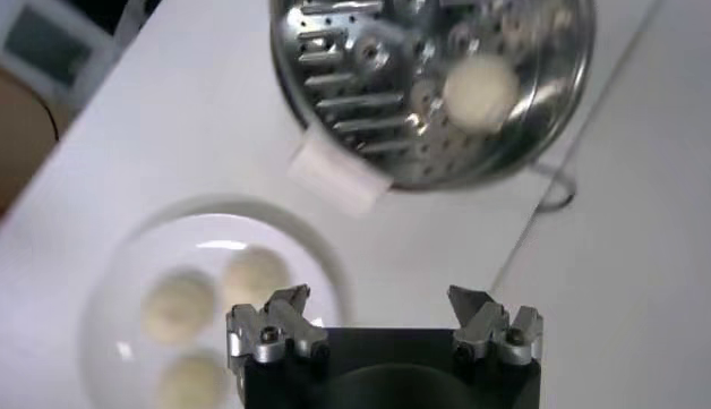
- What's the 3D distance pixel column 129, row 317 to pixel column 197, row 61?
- 33.0 cm
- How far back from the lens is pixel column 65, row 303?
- 44.7 cm
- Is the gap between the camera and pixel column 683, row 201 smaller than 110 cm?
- Yes
